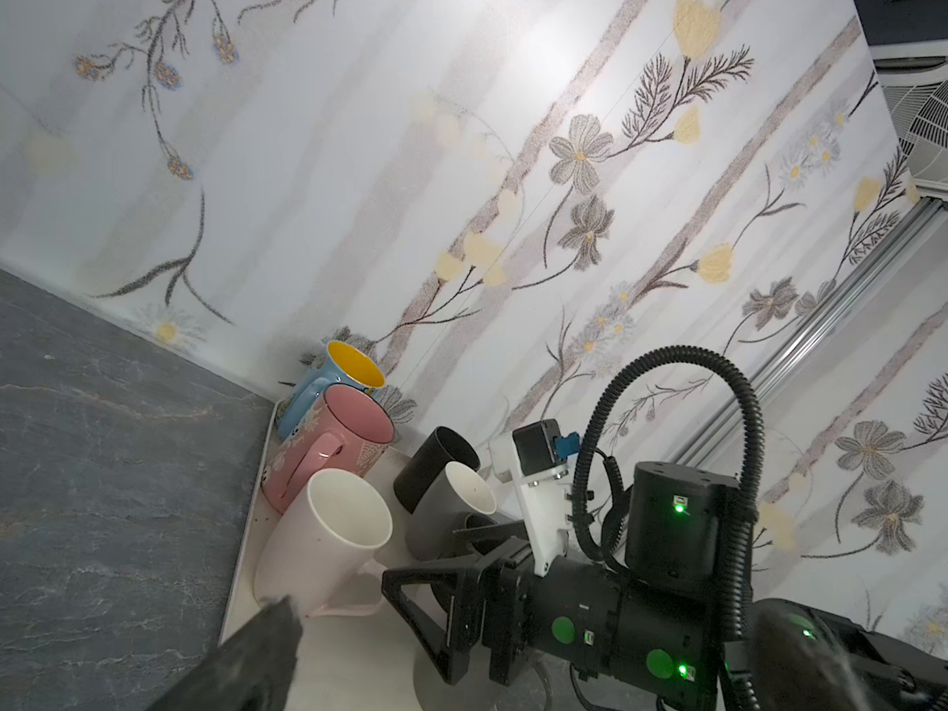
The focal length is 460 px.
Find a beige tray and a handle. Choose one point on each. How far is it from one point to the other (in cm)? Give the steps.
Beige tray: pixel (350, 693), depth ≈ 37.6 cm
Handle: pixel (304, 398), depth ≈ 50.1 cm
Gap across the image ≈ 24.0 cm
Depth gap = 50.1 - 37.6 = 12.5 cm
Straight-line distance = √(gap across the image² + depth gap²) = √(24.0² + 12.5²) = 27.1 cm
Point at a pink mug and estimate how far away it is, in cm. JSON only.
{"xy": [345, 430], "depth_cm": 43.9}
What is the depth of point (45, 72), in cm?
43.5
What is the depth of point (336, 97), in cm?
52.4
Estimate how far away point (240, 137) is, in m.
0.510
